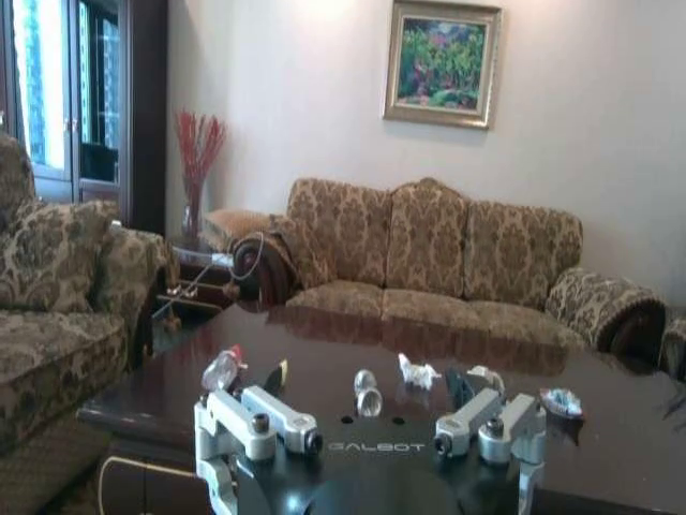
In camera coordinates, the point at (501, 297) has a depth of 234 cm.
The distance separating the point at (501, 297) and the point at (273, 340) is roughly 173 cm.
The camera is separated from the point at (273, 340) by 117 cm.
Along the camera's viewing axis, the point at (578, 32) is 252 cm out.
